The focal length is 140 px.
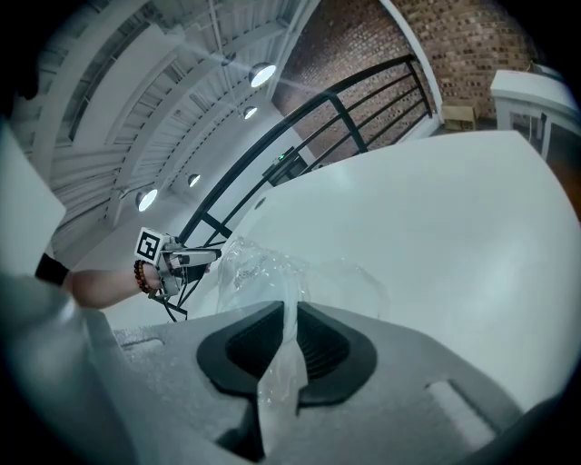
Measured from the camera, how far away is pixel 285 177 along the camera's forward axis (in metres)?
6.966

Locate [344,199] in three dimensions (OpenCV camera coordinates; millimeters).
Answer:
(88, -57, 216)

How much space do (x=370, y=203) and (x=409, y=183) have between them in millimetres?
62

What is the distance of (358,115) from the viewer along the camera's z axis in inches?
92.98

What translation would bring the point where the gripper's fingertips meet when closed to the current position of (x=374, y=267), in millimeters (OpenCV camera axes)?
(90, -19, 17)

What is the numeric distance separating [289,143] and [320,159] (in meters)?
5.953

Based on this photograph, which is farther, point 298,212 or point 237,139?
point 237,139

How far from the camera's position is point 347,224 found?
0.182m

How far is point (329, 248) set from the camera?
178 millimetres

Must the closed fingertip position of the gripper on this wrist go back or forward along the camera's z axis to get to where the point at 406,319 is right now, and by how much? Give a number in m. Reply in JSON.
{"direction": "back", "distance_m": 0.028}

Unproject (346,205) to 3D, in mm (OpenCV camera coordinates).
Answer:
(86, -44, 205)

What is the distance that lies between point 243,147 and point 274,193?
6274 mm

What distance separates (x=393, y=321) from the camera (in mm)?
84

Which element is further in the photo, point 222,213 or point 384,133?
point 222,213

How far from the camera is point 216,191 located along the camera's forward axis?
0.939 m

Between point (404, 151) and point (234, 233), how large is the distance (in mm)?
591

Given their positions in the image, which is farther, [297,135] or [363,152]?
[297,135]

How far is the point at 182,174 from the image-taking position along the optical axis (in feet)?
15.806

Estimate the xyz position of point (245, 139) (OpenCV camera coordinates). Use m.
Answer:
(-1.993, -4.062, 5.082)

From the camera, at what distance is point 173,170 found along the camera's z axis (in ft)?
12.256

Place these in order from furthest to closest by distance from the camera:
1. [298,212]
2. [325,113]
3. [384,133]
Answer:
[325,113]
[384,133]
[298,212]

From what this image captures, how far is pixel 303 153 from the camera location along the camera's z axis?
6.495 meters

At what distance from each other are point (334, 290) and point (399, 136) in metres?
1.905

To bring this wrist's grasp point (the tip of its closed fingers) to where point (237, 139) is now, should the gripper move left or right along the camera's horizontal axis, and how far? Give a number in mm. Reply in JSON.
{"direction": "left", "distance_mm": 2315}

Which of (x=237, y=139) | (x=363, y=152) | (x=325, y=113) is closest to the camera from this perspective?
(x=363, y=152)

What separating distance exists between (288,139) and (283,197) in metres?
6.802

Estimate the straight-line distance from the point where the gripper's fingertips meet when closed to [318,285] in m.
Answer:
0.062
